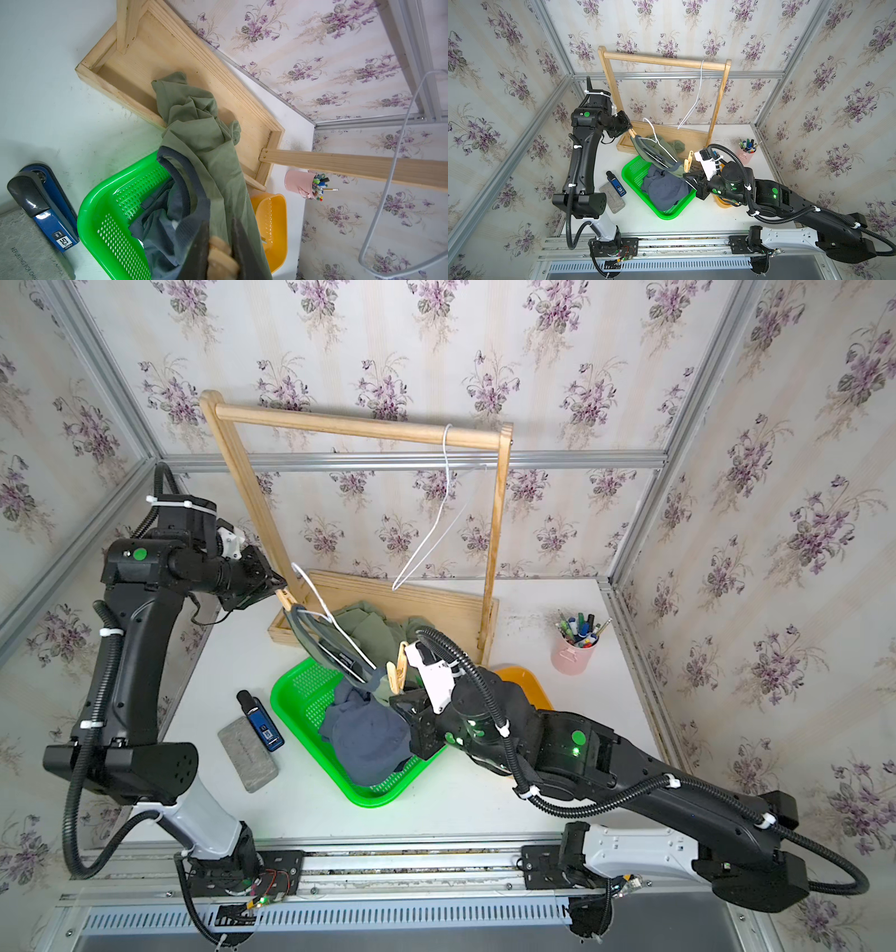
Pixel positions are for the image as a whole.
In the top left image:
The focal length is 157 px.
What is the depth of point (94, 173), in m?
0.328
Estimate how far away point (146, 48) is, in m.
0.381
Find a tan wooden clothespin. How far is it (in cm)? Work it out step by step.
Location: (221, 254)
Endpoints: (207, 257), (234, 258)
Apparent size = √((234 − 207)² + (258 − 257)²) = 27 px
Actual size ≈ 1.1 cm
Distance = focal length × actual size / apparent size = 157 × 1.1 / 27 = 6.4 cm
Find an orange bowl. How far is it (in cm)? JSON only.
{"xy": [274, 222], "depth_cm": 61.1}
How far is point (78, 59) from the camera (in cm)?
31.7
